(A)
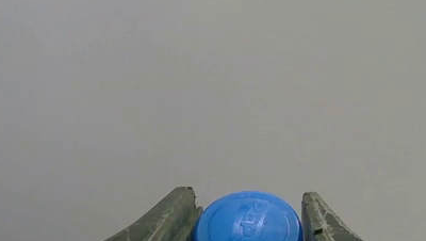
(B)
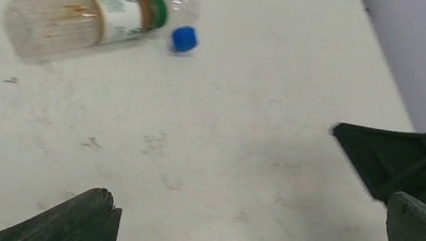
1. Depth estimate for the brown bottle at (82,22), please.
Approximately 48.4cm.
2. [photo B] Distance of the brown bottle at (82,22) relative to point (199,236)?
Approximately 25.0cm.
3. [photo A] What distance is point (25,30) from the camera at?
Approximately 55.7cm.
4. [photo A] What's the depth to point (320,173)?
Approximately 52.0cm.
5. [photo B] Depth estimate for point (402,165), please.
Approximately 36.2cm.
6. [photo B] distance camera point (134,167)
Approximately 49.3cm.
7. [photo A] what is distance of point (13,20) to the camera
Approximately 55.8cm.
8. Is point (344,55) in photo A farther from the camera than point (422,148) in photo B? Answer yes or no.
Yes.
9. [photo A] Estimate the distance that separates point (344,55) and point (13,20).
Approximately 37.8cm.
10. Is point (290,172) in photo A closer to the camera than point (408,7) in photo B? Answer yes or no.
Yes.
